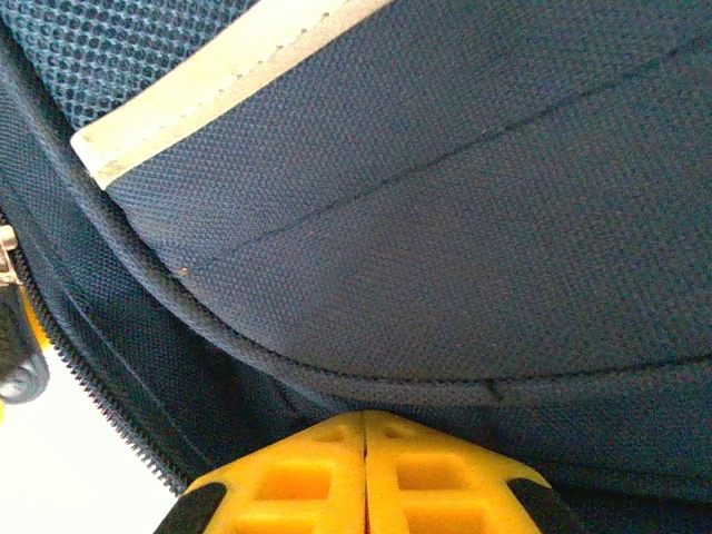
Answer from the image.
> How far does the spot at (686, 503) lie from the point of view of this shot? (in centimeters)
7.3 cm.
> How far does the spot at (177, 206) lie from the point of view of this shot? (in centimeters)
7.3 cm.
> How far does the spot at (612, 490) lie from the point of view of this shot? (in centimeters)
7.5 cm.
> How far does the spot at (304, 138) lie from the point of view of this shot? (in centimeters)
6.3 cm.
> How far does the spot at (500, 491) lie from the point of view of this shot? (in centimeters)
6.0 cm.
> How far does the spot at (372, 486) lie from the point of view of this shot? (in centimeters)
6.2 cm.
